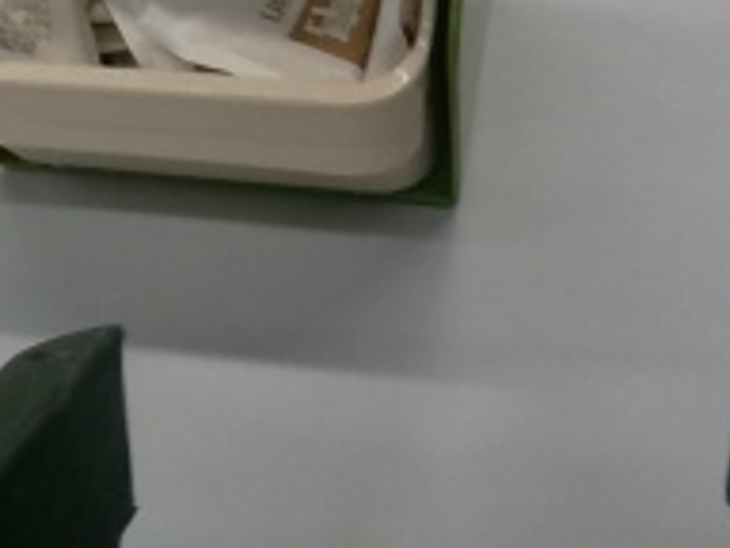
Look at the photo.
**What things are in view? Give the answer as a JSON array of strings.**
["beige container", "packets", "green edging around the container", "pale grey surface", "dark gripper finger"]

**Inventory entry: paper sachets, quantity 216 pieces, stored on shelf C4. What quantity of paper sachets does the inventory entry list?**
216 pieces

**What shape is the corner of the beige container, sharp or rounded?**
The corner of the beige container is rounded.

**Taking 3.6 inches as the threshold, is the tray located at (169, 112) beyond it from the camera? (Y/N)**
Y.

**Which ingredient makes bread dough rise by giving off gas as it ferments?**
Yeast

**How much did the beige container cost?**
I can't tell the price of the container from the photo.

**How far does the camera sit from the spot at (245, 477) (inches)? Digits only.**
6.9

